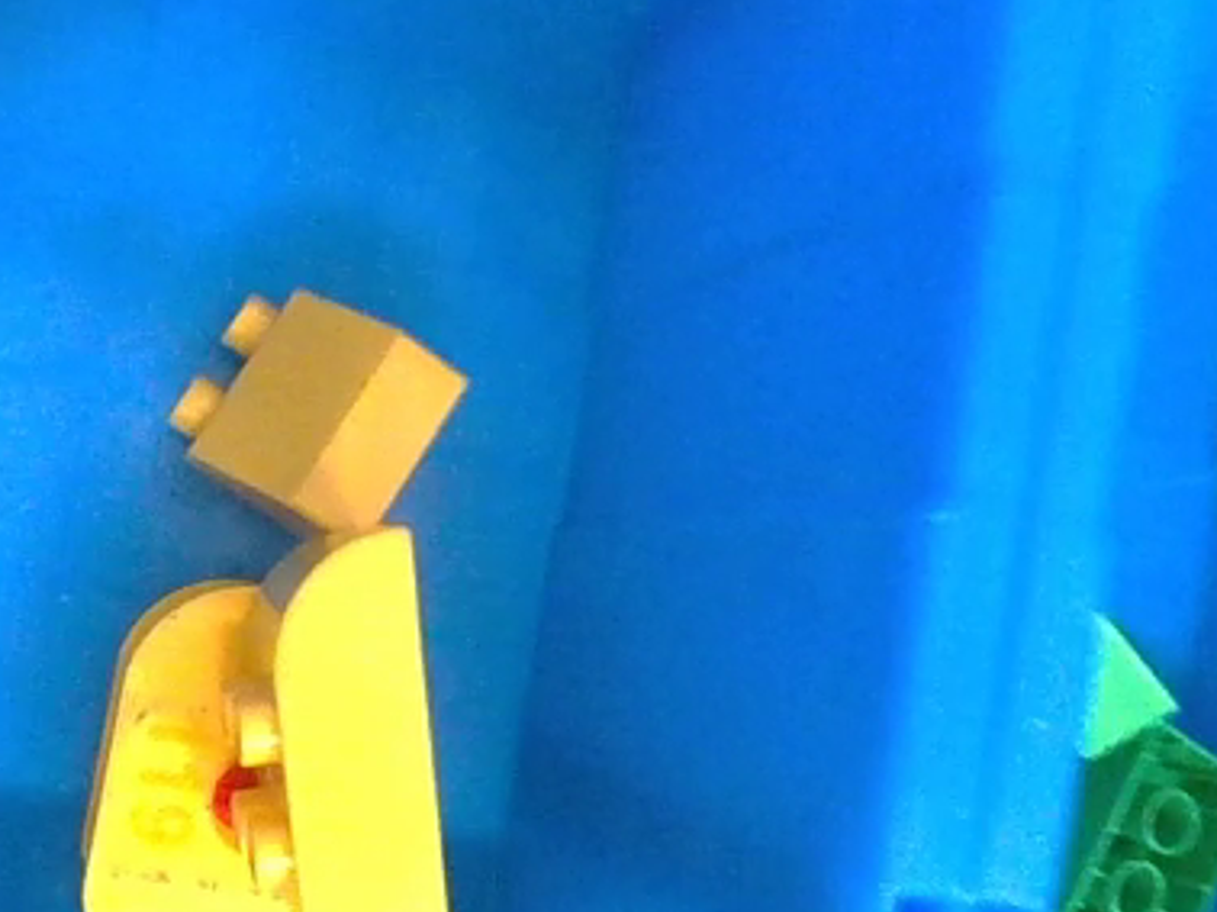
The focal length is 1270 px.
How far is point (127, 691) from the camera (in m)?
0.182
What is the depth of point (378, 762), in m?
0.162
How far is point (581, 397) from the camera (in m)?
0.233
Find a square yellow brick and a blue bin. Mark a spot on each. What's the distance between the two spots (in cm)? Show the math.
Square yellow brick: pixel (333, 410), depth ≈ 19.1 cm
Blue bin: pixel (941, 249), depth ≈ 13.8 cm
Gap in the image plane ≈ 7.3 cm
Depth gap = 19.1 - 13.8 = 5.3 cm
Total distance = √(gap in the image plane² + depth gap²) = √(7.3² + 5.3²) = 9.0 cm
